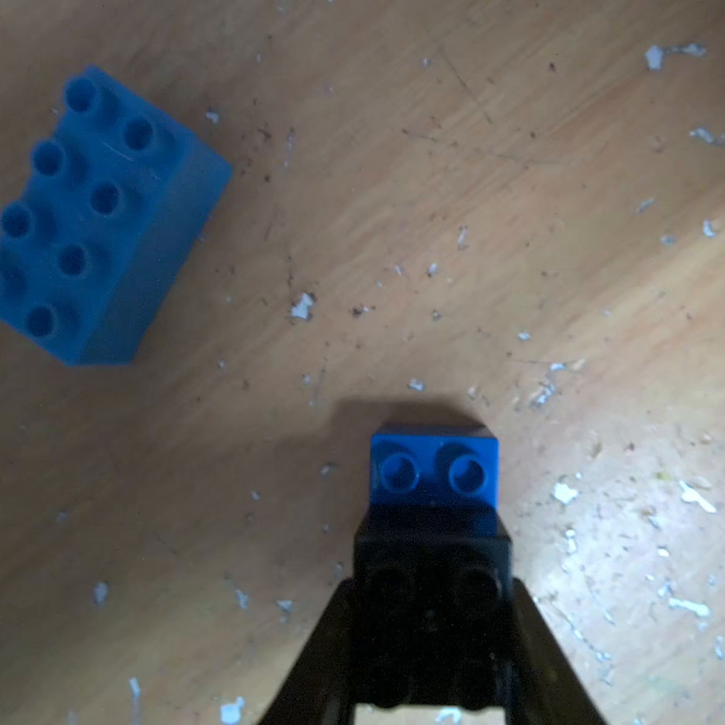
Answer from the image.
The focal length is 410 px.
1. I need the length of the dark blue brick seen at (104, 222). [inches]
2.3
